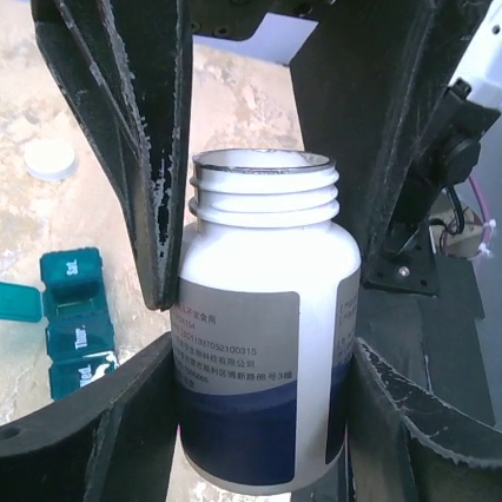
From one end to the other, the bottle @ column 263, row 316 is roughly 0.086m.
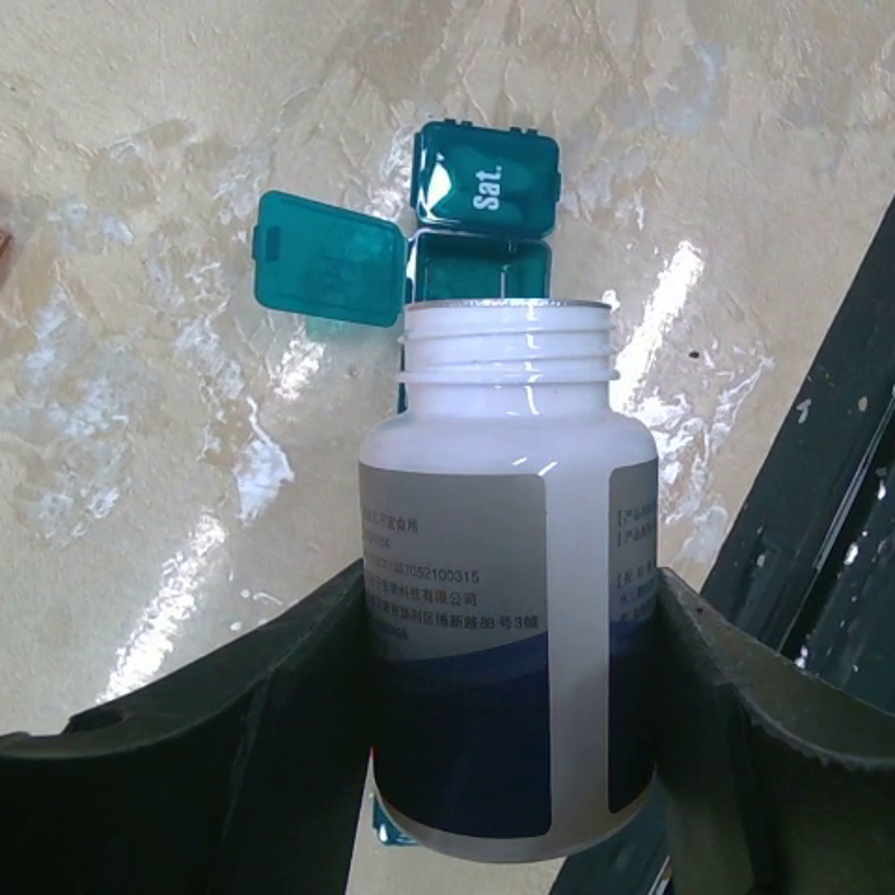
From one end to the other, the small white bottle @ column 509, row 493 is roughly 0.084m.
